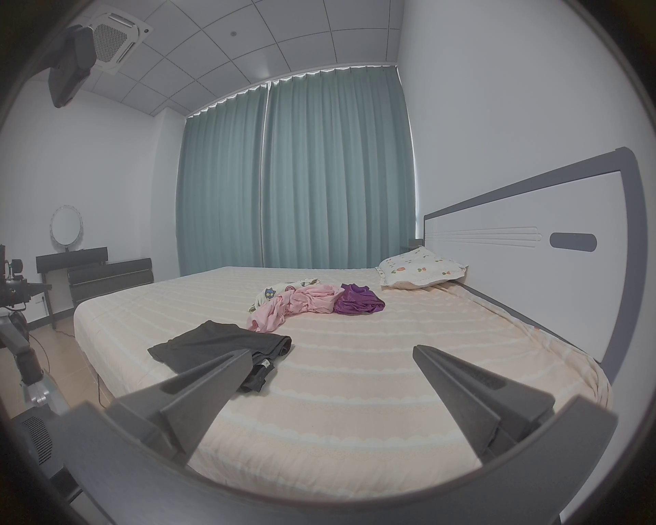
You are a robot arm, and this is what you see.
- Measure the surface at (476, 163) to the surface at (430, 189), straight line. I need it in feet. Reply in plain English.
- I'd say 2.1 feet.
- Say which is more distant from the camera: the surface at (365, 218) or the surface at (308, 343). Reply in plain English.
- I'd go with the surface at (365, 218).
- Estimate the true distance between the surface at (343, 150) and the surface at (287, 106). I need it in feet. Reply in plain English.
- Somewhere around 3.2 feet.
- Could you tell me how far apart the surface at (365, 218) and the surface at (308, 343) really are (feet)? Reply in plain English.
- approx 5.2 feet
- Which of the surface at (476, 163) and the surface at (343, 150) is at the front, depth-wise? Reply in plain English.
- The surface at (476, 163) is closer to the camera.
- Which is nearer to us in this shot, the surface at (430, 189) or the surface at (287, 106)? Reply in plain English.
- The surface at (430, 189) is nearer the lens.
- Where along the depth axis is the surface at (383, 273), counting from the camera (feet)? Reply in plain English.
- About 3.9 feet from the camera.
